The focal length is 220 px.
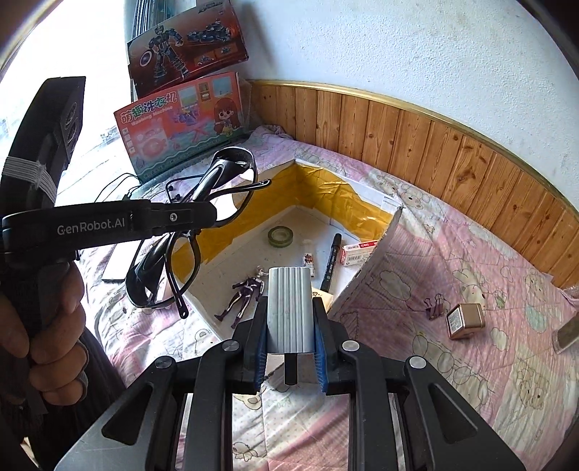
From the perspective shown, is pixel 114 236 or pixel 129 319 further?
pixel 129 319

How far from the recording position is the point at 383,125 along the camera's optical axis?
512 millimetres

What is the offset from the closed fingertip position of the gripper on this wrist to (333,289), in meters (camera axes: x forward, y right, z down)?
(0.217, 0.069, 0.033)

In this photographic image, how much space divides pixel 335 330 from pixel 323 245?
0.323 meters

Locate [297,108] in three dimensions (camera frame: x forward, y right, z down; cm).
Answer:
(66.4, 2.8, -47.1)

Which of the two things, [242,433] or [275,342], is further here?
[242,433]

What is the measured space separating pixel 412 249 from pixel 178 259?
0.420 meters

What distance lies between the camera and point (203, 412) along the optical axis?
4.5 cm

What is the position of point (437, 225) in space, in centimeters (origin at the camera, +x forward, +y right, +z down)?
(43.8, 34.7, -4.8)

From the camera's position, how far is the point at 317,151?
2.171ft

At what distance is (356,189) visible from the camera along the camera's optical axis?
0.350m

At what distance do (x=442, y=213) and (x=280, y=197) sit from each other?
0.411 m

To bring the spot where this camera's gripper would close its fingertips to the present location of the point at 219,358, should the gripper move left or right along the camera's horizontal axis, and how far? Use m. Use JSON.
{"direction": "left", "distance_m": 0.026}

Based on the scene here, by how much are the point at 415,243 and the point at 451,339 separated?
214mm

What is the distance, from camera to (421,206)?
0.489m

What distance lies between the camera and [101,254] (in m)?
0.397

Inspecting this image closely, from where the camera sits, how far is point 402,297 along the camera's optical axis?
0.329 metres

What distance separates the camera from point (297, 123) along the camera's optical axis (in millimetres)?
706

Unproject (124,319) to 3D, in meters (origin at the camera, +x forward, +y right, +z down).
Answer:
(0.299, -0.292, 0.131)

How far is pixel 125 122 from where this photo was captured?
476 mm

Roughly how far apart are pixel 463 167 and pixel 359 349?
589mm

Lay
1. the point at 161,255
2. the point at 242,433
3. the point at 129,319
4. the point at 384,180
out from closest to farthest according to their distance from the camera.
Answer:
the point at 161,255 → the point at 242,433 → the point at 129,319 → the point at 384,180

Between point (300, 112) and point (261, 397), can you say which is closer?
point (261, 397)

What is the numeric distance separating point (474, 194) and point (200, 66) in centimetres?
94.4

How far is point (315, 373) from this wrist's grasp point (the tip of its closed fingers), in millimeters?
186

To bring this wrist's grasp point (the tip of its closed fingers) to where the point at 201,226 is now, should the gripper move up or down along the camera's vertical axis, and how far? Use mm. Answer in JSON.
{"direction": "up", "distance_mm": 49}

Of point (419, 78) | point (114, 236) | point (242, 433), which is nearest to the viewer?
point (114, 236)
